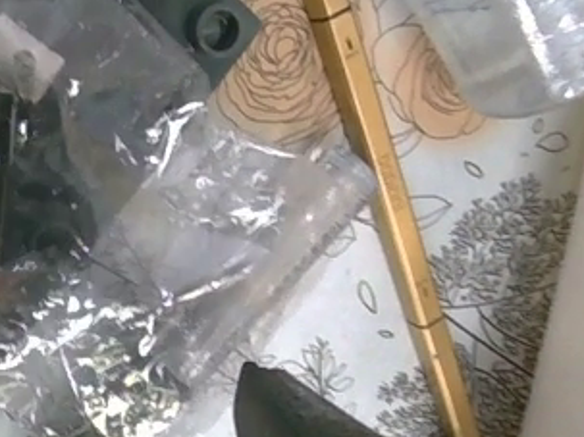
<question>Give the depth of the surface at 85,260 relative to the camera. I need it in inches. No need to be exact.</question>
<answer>about 5 inches</answer>
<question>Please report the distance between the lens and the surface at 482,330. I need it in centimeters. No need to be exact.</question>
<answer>about 21 centimeters</answer>
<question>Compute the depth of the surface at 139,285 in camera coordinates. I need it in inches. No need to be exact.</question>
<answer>about 6 inches</answer>
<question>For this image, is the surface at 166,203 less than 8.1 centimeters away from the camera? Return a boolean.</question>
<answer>false</answer>
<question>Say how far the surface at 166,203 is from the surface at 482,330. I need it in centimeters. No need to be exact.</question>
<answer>about 10 centimeters</answer>
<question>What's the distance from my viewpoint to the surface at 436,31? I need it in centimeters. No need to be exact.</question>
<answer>about 17 centimeters</answer>
